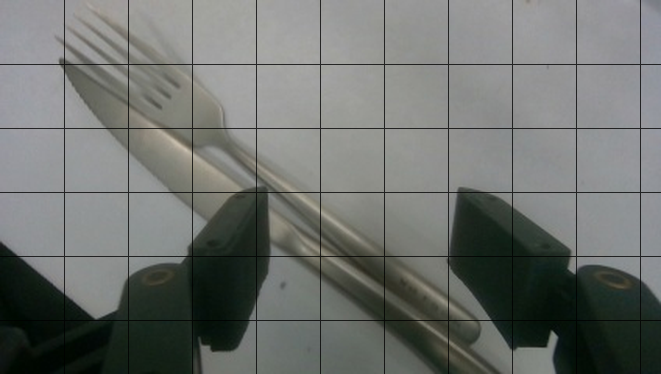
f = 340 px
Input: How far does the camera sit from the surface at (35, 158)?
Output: 14.3 centimeters
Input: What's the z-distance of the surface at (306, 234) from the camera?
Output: 14.2 centimeters
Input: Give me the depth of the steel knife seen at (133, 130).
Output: 14.4 centimeters
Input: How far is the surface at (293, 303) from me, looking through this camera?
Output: 13.9 centimeters
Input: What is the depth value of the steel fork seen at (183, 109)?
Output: 14.5 centimeters
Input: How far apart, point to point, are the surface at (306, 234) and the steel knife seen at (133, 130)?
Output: 8.6 centimeters
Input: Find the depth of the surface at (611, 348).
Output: 4.9 centimeters
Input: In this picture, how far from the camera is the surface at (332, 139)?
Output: 14.4 centimeters
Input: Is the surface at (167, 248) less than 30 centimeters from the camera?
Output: Yes
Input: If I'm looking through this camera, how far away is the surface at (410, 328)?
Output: 13.6 centimeters
